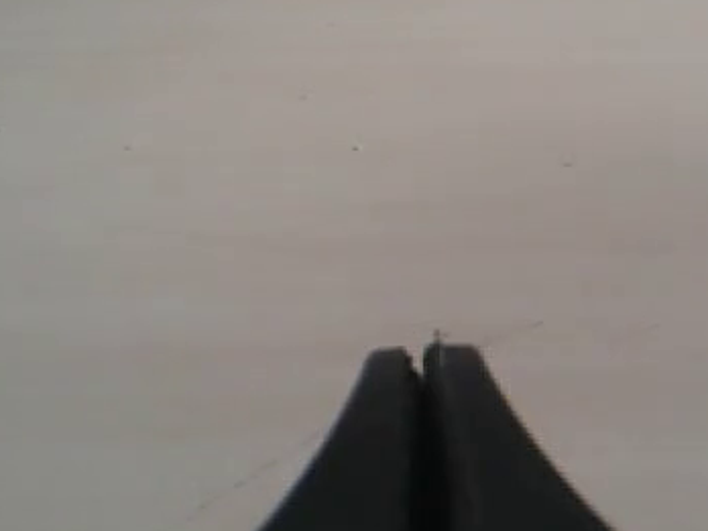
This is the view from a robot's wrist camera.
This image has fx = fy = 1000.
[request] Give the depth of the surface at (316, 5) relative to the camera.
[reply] That's 64cm.
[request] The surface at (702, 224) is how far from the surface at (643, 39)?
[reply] They're about 18cm apart.
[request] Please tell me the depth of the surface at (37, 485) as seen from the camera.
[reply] 36cm from the camera.
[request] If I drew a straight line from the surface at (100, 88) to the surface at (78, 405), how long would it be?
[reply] The distance is about 24cm.
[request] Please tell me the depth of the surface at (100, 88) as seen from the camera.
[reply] I'd estimate 57cm.
